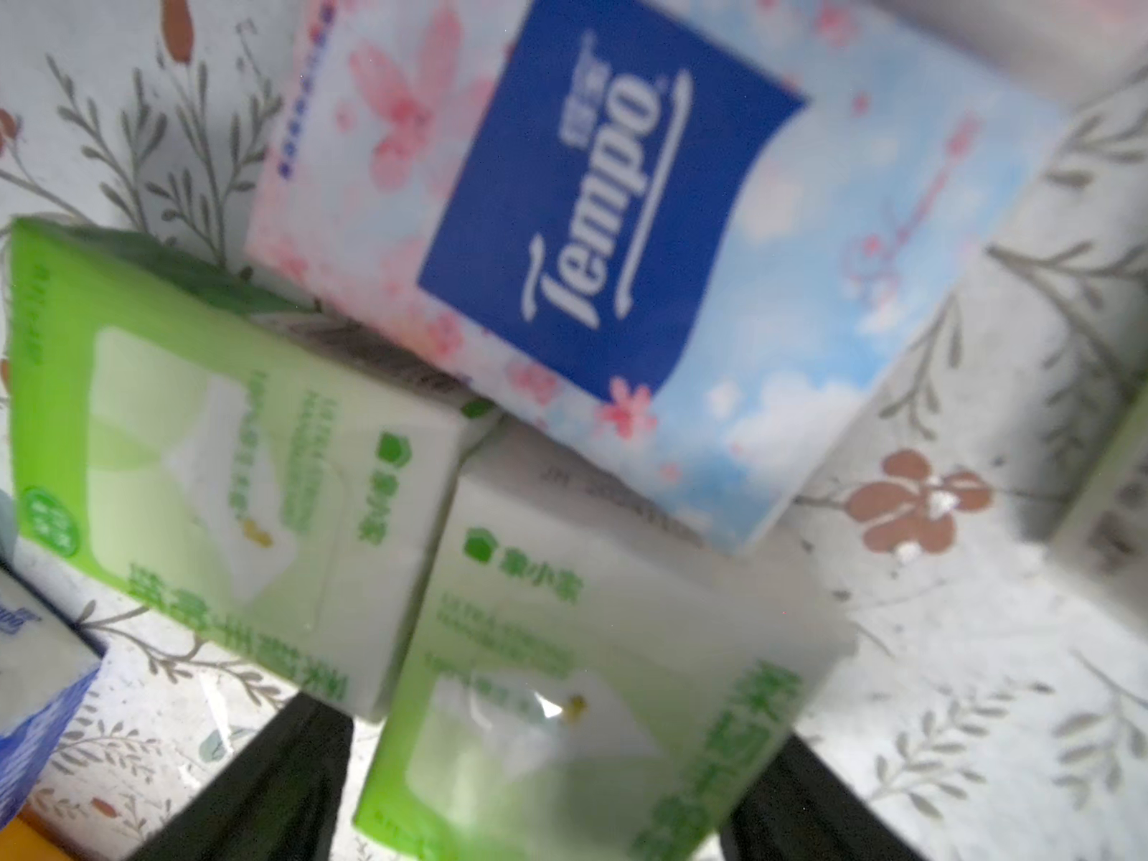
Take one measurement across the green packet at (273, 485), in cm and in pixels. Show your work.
Physical size ≈ 7.1 cm
Edge pixels: (10, 373), (430, 552)
Apparent size = sqrt((430 - 10)^2 + (552 - 373)^2) = 457 px
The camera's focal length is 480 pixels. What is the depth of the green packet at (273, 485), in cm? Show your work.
Distance from the camera = focal length * physical size / apparent size = 480 * 7.1 / 457 = 7.5 cm
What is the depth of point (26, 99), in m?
0.096
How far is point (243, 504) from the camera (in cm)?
7.2
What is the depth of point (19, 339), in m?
0.073
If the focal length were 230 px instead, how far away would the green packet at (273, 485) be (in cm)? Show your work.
Distance from the camera = focal length * physical size / apparent size = 230 * 7.1 / 457 = 3.6 cm
